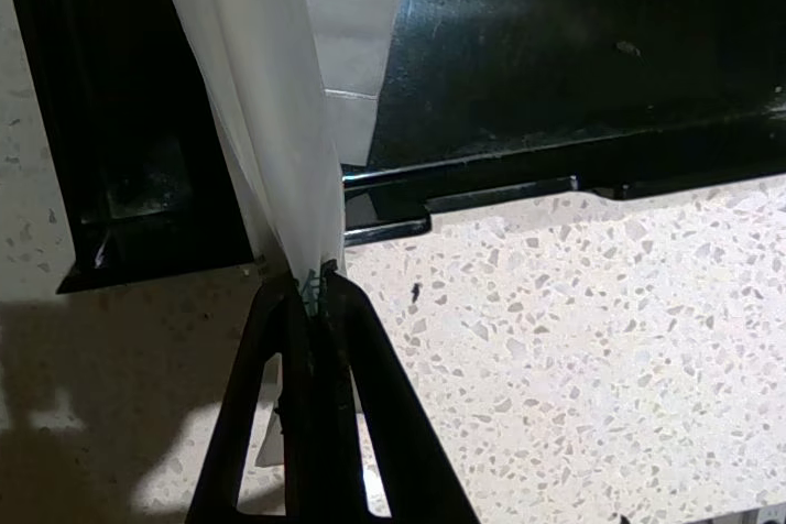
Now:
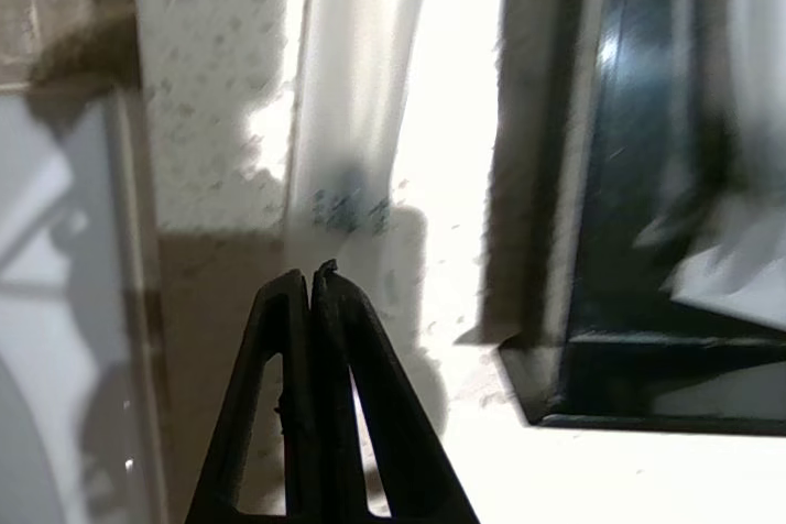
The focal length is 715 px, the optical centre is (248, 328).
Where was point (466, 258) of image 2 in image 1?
[37, 151]
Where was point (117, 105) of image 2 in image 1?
out of view
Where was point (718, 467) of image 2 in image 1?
hidden
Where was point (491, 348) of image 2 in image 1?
hidden
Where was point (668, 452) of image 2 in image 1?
hidden
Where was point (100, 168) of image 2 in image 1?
out of view
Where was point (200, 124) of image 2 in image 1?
out of view
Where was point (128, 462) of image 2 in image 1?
out of view
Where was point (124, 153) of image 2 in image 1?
out of view
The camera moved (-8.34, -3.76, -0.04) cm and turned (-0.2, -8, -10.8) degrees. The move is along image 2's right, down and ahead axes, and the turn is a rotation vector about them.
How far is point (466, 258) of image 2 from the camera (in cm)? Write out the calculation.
In image 1: (37, 151)
Lens distortion: small
Without the rotation = (37, 151) rotated by (0.2, 8, 10.8) degrees = (177, 127)
Parallax in x = 177 − 466 = -289 px
Pixels from centre = 177 − 248 = -71 px
Depth = (focal length × move right − pixels from centre × move ahead) / parallax = (715 × (-8.34) − (-71) × (-0.04)) / (-289) = (-5963.1 − 2.84) / (-289) = -5965.94 / (-289) = 20.6 cm
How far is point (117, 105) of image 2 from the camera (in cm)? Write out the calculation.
In image 1: out of view, so can't triangulate
Depth by eye ≈ 43.5 cm
